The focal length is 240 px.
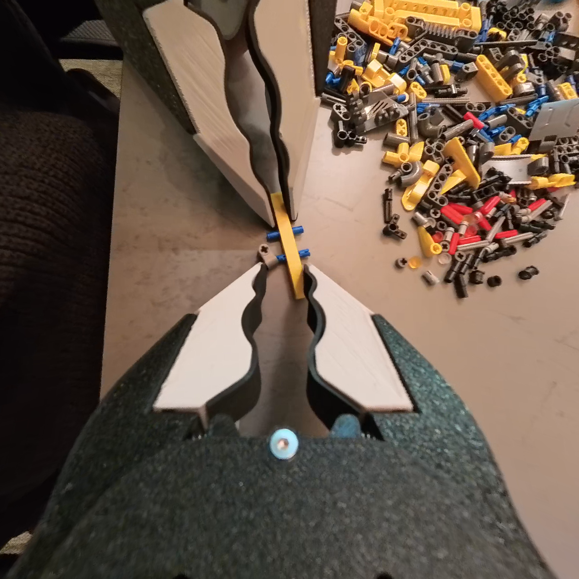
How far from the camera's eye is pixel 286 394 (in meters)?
0.15

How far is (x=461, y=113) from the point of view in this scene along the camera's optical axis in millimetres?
187

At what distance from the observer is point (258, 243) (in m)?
0.16

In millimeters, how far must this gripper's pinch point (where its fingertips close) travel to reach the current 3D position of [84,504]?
126

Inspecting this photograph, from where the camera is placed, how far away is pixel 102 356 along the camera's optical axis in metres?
0.14

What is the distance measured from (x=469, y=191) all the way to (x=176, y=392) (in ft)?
0.71

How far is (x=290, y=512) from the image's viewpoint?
4.3 cm

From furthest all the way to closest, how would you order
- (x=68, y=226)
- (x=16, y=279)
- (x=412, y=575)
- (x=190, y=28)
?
(x=68, y=226), (x=16, y=279), (x=190, y=28), (x=412, y=575)

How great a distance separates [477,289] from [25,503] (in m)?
0.36

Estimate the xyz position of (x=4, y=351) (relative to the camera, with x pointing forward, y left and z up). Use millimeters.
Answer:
(122, 143, -31)

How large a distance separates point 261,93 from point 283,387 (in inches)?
8.09

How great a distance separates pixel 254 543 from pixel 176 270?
140 mm

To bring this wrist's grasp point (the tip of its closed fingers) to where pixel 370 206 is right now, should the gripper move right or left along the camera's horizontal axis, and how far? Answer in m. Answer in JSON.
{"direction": "right", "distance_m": 0.057}

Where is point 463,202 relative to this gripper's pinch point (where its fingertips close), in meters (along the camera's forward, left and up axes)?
(0.018, -0.123, 0.047)

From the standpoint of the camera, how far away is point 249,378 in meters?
0.07

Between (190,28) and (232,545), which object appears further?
(190,28)

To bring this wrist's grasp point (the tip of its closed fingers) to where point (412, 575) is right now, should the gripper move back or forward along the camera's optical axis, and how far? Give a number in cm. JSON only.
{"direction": "back", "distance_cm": 11.6}

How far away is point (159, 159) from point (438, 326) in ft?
0.71

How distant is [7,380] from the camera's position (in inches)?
4.93

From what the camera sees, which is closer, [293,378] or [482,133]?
[293,378]

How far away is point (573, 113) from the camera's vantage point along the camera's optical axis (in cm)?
16.9

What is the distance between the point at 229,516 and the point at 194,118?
0.14m

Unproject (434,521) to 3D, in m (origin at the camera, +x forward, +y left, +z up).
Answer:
(0.042, -0.025, -0.040)

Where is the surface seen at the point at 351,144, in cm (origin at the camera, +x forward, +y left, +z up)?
(17.6, -4.5, 10.5)

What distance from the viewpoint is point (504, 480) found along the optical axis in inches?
5.68

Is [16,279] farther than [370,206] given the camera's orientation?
No

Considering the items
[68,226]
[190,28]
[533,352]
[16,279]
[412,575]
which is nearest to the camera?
[412,575]
